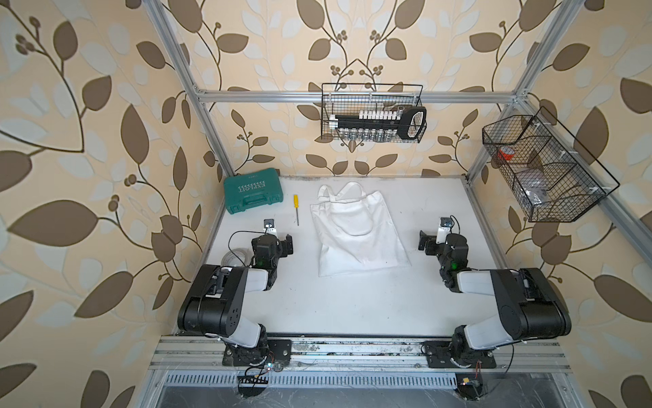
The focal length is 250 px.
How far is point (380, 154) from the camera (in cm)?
116.8
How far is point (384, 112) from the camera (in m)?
0.823
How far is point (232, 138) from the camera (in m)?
1.095
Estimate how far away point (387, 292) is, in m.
0.882
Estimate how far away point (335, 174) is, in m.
1.263
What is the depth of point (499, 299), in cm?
50.0
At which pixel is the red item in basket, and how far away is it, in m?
(506, 152), 0.887 m
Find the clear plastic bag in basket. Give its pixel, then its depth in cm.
(537, 188), 75.5 cm
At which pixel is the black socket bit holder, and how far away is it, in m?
(408, 123), 0.858 m
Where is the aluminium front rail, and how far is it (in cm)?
(310, 357), 75.5 cm
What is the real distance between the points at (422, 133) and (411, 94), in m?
0.167
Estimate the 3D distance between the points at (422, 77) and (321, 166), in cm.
56.6
